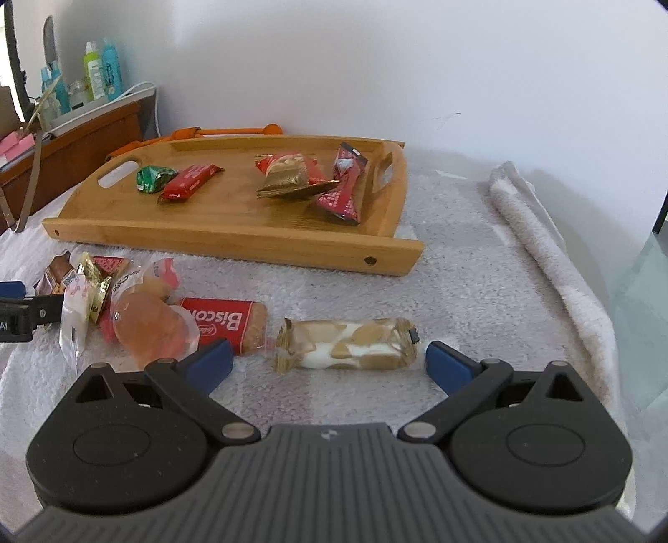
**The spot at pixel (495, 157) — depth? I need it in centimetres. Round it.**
36 centimetres.

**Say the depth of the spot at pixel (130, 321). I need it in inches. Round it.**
5 inches.

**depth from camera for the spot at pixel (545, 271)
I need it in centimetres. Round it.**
20 centimetres.

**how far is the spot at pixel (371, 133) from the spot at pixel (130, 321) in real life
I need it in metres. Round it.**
0.42 metres.

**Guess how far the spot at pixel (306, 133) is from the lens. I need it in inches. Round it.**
20 inches.

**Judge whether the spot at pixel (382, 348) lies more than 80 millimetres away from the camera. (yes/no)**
Yes.

